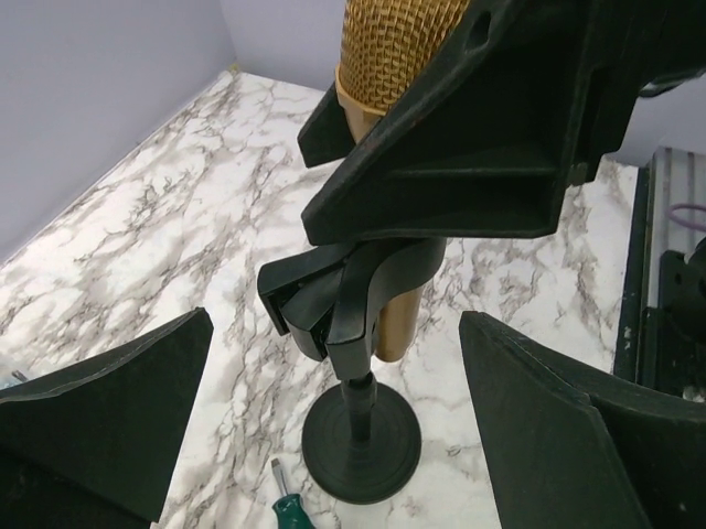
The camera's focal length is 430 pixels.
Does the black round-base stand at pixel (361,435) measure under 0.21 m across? Yes
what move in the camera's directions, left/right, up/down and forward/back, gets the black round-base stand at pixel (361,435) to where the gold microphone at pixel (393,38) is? Right by 0.006 m, up by 0.209 m, back by 0.252 m
